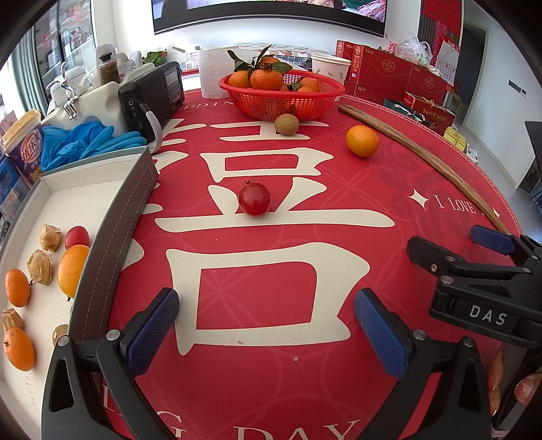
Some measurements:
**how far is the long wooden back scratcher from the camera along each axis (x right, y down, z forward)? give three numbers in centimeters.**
(22.8, -8.9, 19.5)

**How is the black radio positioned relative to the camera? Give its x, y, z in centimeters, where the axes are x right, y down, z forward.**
(-14.3, -16.8, 19.5)

